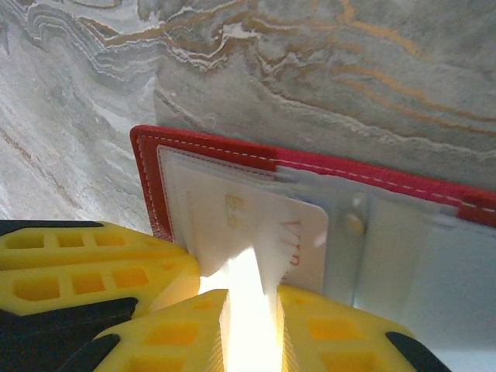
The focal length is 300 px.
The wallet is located 4.6 centimeters from the end effector's fingertips.
